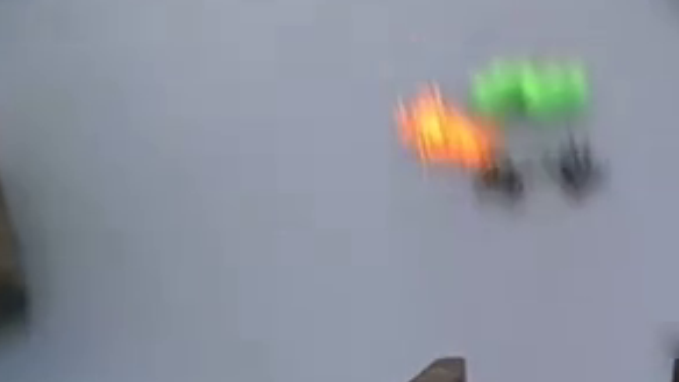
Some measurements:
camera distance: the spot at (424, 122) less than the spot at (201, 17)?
yes

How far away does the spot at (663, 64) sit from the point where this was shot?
0.380m

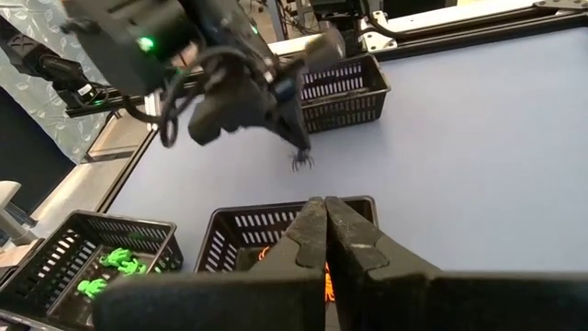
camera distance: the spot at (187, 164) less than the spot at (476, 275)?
no

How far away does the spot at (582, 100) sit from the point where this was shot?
0.356m

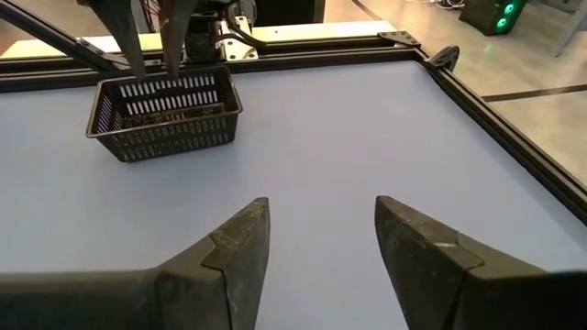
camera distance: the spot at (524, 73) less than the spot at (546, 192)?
no

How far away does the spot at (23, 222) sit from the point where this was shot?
0.277m

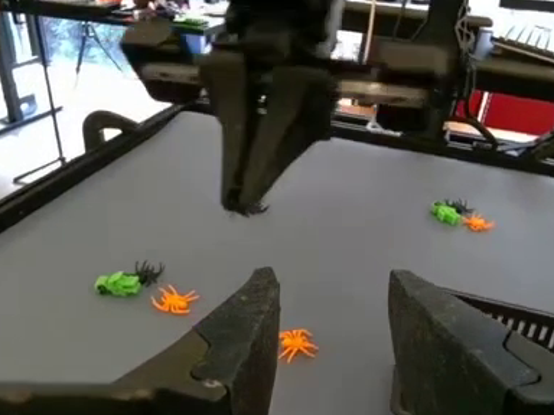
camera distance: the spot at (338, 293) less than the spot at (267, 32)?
no

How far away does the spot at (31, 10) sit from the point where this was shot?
1.998m

